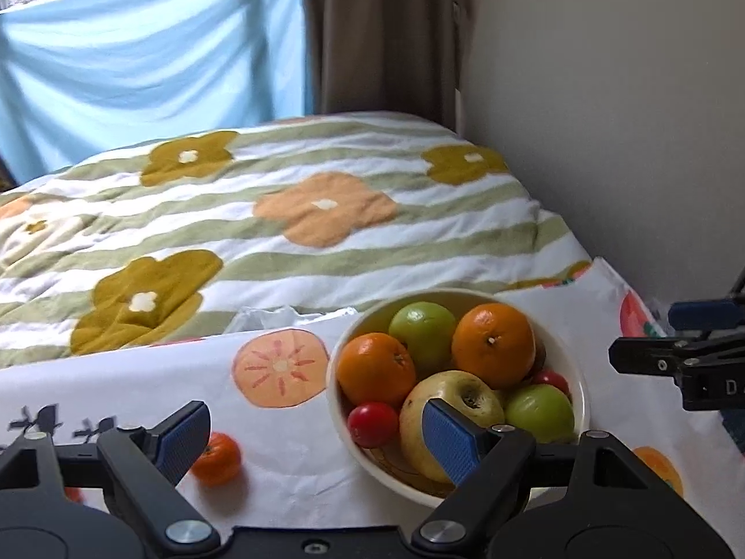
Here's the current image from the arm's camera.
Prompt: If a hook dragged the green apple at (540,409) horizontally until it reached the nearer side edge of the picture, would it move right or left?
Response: Right

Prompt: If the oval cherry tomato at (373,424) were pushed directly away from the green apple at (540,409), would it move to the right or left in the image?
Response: Left

